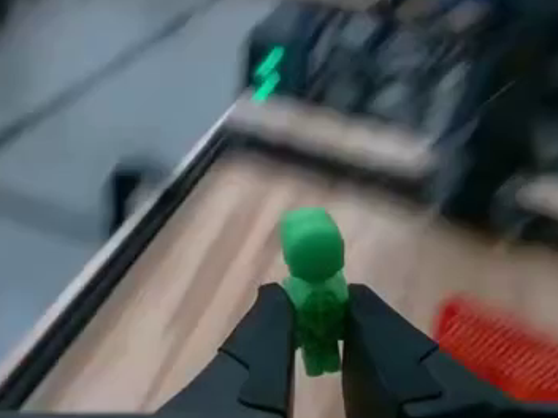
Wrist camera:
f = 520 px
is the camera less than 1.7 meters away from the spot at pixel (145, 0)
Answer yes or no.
No.
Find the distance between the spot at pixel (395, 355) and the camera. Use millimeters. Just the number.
73
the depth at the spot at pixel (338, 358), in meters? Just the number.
0.103
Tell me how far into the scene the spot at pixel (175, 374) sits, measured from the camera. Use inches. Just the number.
18.3
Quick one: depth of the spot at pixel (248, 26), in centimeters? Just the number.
372.9
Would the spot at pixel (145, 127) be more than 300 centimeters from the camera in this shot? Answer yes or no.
No.
